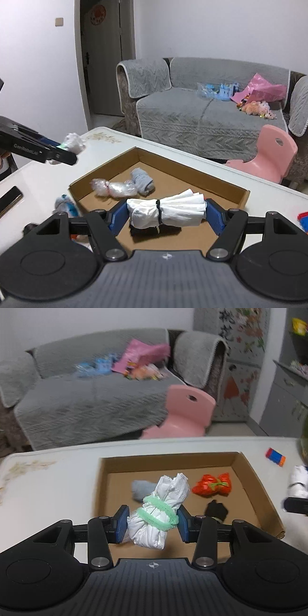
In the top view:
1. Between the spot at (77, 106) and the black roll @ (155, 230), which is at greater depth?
The spot at (77, 106)
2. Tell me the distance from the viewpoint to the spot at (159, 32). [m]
1.648 meters
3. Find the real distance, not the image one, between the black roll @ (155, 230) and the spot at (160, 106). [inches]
44.5 inches
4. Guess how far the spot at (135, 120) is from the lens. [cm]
151.6 centimeters
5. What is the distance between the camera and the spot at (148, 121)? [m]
1.387 meters
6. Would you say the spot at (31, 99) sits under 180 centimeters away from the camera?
Yes
